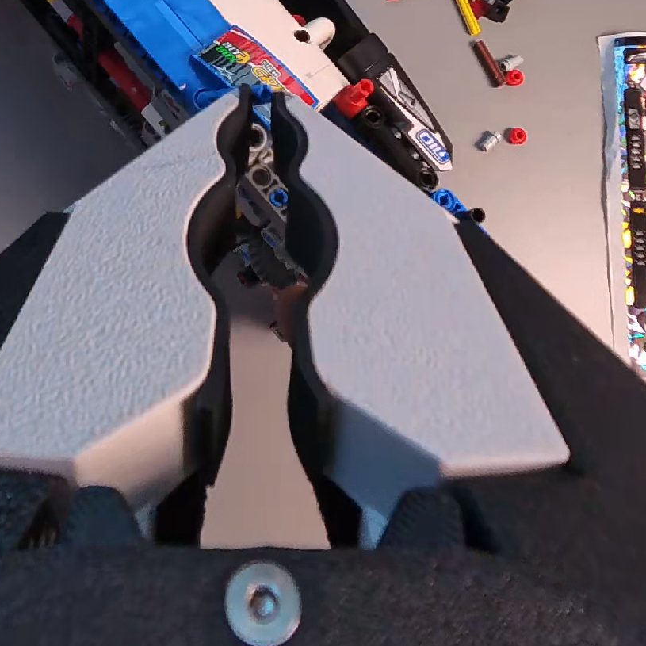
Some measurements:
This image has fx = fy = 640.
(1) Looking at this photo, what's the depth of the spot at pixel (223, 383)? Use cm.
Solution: 25.1 cm.
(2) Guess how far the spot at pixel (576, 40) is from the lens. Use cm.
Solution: 29.9 cm.
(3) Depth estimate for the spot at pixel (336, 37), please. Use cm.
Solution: 18.8 cm.
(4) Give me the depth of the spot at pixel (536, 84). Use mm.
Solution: 297 mm.
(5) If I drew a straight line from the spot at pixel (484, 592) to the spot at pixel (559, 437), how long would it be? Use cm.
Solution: 2.1 cm.
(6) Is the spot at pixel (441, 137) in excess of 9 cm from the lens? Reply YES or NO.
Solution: YES.
